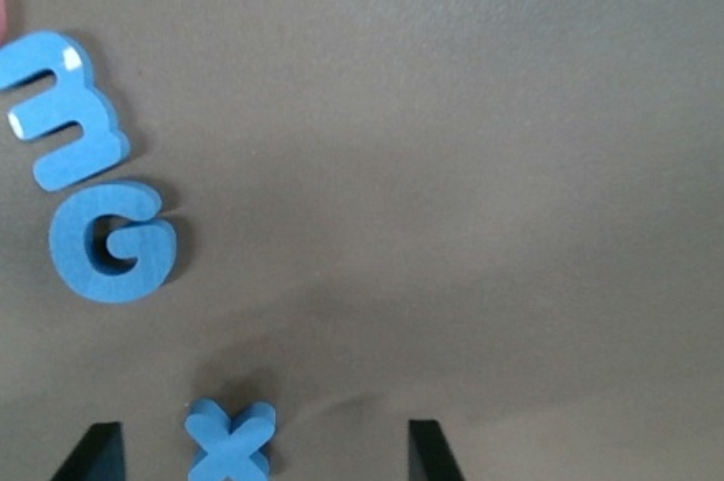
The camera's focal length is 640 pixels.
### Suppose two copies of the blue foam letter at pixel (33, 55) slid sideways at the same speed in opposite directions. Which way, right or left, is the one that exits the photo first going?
left

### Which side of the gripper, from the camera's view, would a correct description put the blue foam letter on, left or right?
left

